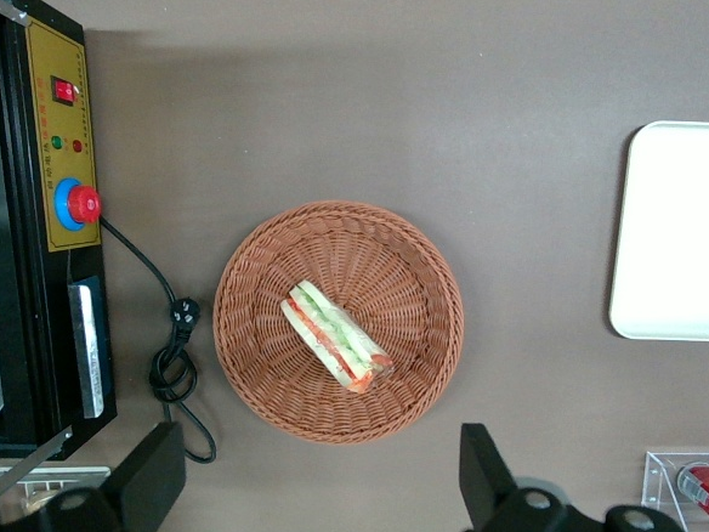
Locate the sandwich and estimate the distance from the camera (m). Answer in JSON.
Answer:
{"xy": [334, 337], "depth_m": 0.514}

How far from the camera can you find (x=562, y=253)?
1.910 feet

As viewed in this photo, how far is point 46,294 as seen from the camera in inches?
18.79

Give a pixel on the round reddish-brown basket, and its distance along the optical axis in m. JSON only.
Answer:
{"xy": [261, 369], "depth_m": 0.592}

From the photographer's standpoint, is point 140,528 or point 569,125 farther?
point 569,125

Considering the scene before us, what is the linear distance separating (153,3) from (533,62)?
0.451 meters

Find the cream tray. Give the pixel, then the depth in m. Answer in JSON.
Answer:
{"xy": [685, 236], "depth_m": 0.573}

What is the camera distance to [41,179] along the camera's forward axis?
0.473 metres

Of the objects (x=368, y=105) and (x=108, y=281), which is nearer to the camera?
(x=368, y=105)

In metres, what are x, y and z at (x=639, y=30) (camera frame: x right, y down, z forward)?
(0.330, -0.272, 0.545)

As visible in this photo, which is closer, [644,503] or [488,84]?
[488,84]

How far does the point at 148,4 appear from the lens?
56.1 cm

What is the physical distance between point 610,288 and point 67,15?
73.6 centimetres

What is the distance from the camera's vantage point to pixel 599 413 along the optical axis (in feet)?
1.998

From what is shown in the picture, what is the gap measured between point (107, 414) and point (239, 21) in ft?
1.669

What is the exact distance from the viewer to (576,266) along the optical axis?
584mm

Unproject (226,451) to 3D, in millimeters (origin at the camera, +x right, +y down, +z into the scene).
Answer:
(-174, 251, 633)

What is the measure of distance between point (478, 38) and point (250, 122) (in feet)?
0.942

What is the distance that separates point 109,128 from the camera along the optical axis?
58.0cm

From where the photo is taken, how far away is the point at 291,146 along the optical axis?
577mm
